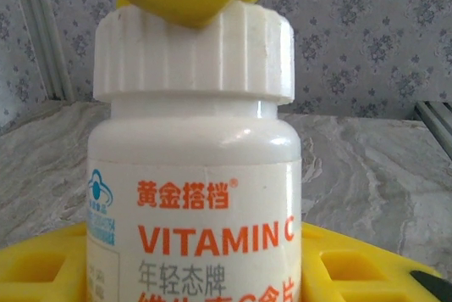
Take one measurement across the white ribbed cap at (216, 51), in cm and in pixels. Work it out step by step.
Actual span: about 3.8 cm
Edge pixels: (95, 50), (293, 53)
Span in the image = sqrt((293 - 95)^2 + (53 - 50)^2) = 198 px
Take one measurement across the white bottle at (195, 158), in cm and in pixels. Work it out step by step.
Actual span: about 3.9 cm
Edge pixels: (88, 158), (300, 158)
Span in the image = 300 - 88 = 212 px
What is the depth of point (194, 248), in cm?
5.0
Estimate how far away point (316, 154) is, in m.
0.478
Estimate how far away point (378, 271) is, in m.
0.065
